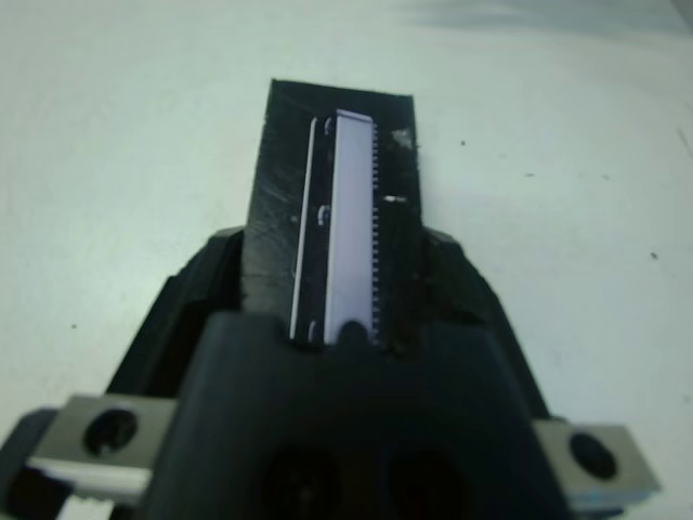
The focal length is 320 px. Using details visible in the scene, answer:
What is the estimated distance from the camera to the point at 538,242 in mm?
117

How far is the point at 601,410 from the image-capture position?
0.313ft

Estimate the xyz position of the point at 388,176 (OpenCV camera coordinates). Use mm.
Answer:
(19, -26, 99)

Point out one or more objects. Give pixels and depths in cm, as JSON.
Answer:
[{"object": "lid", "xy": [337, 205], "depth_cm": 9.4}]

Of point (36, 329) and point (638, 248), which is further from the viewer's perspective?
point (638, 248)

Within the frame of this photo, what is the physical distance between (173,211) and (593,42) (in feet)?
0.755

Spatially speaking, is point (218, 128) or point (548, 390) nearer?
point (548, 390)

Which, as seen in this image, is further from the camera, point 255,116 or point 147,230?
point 255,116

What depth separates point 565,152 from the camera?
0.441 ft

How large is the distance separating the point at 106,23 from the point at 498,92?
184 mm

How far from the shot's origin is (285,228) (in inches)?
3.57

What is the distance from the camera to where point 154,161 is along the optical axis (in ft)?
0.385

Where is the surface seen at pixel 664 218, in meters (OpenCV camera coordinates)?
(0.136, -0.017, 0.125)

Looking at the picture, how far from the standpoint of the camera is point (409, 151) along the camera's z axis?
0.104 m

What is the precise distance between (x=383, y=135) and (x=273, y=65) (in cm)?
7.3

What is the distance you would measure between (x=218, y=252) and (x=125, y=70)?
0.355ft

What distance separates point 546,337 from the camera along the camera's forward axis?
0.338 ft

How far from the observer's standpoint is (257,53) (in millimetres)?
144
